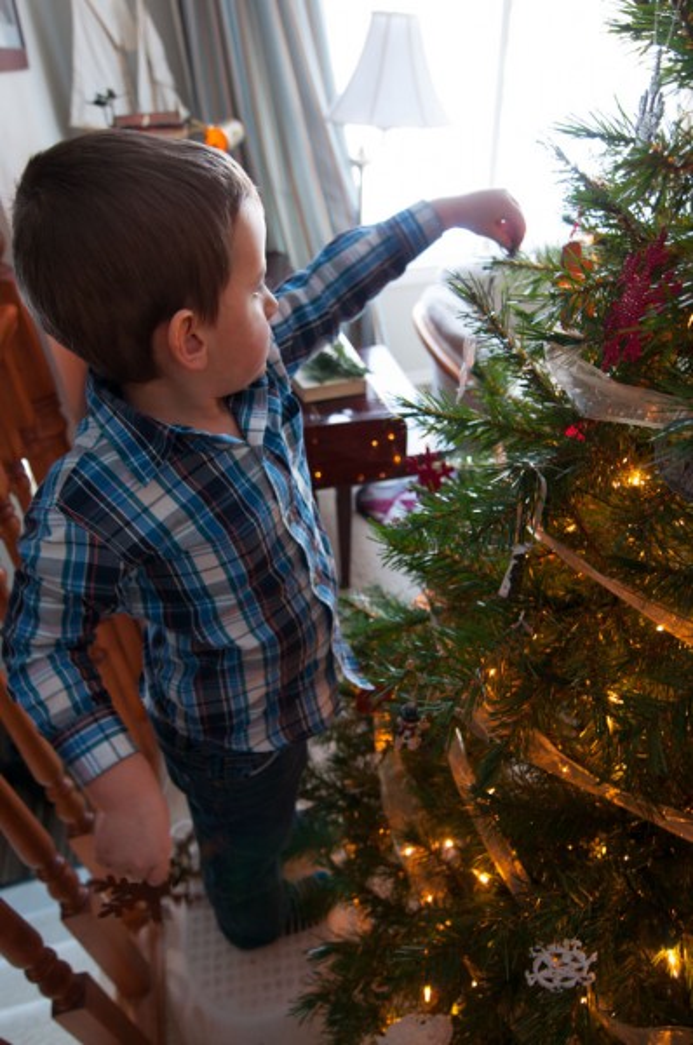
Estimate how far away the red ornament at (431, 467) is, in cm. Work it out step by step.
Edge pixels: (410, 457), (437, 491)
Physical size ≈ 4.6 cm
Size in pixels = √((437 − 410)² + (491 − 457)²) = 43 px
Focal length ≈ 750 px
Depth = focal length × physical size / size in pixels = 750 × 4.6 / 43 = 80.2 cm
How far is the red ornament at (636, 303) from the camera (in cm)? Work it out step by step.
Edge pixels: (670, 250), (602, 362)
Physical size ≈ 8.2 cm
Size in pixels = √((670 − 602)² + (362 − 250)²) = 131 px
Depth = focal length × physical size / size in pixels = 750 × 8.2 / 131 = 46.9 cm
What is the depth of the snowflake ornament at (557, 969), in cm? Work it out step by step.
Edge pixels: (525, 973), (595, 973)
Physical size ≈ 5.2 cm
Size in pixels = 595 − 525 = 70 px
Depth = focal length × physical size / size in pixels = 750 × 5.2 / 70 = 55.7 cm
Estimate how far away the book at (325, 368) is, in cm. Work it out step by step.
Edge pixels: (300, 400), (360, 357)
Physical size ≈ 16.6 cm
Size in pixels = √((360 − 300)² + (400 − 357)²) = 74 px
Depth = focal length × physical size / size in pixels = 750 × 16.6 / 74 = 168.2 cm
